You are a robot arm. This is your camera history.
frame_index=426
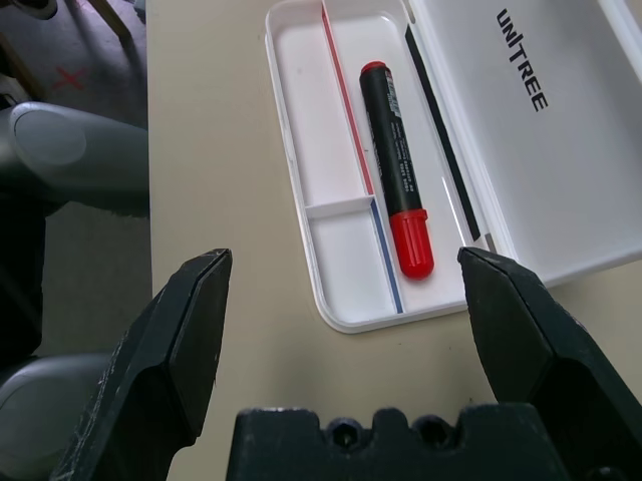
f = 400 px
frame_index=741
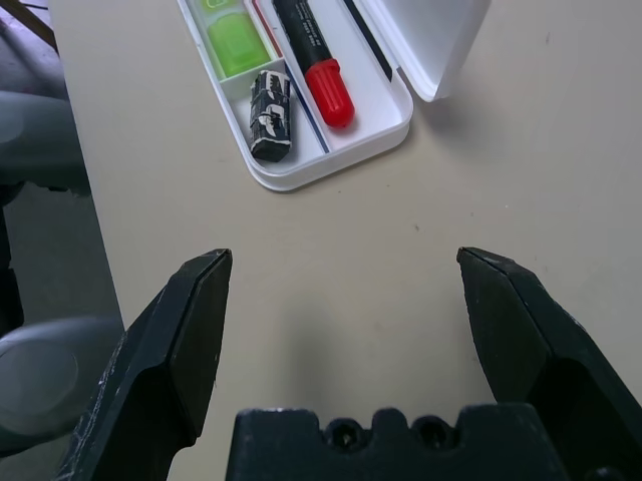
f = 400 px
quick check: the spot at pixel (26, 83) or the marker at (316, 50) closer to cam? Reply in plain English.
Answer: The marker at (316, 50).
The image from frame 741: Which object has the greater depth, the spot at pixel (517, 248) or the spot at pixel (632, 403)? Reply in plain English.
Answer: It's the spot at pixel (517, 248).
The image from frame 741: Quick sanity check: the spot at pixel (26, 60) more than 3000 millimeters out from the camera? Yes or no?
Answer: No.
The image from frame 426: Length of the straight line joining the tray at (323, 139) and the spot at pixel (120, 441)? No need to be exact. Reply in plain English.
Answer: Looks like 185 millimeters.
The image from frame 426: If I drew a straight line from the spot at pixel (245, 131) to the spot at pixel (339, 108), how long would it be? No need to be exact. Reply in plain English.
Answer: roughly 56 millimeters
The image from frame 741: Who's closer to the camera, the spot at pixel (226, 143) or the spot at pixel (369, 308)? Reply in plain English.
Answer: It's the spot at pixel (369, 308).
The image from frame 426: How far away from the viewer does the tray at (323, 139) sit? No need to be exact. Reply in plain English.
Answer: 223 millimeters or so.
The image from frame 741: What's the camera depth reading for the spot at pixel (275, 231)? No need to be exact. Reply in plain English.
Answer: It's about 191 millimeters away.
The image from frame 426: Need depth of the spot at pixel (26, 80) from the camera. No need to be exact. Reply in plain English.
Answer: Approximately 1118 millimeters.
